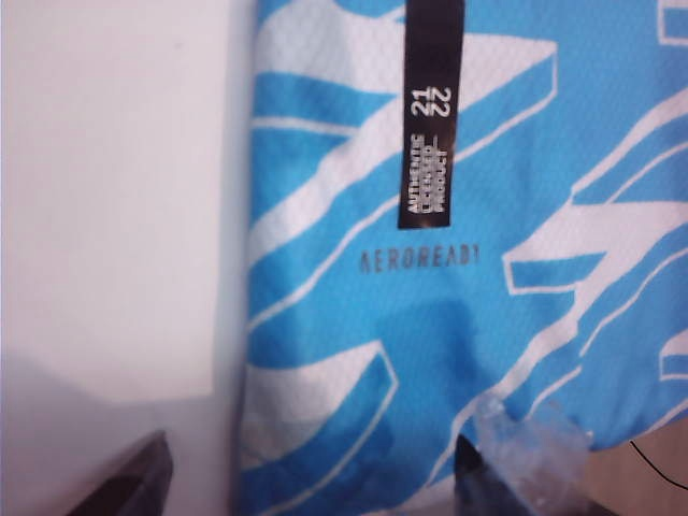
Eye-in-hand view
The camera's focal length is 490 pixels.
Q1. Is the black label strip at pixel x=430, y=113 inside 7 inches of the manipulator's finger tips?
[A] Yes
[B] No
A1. [A]

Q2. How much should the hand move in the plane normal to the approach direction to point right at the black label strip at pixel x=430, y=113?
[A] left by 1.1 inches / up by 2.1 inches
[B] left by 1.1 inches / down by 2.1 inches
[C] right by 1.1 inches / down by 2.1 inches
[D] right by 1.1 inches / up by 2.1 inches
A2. [D]

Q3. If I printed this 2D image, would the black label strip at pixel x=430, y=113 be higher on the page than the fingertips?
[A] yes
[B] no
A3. [A]

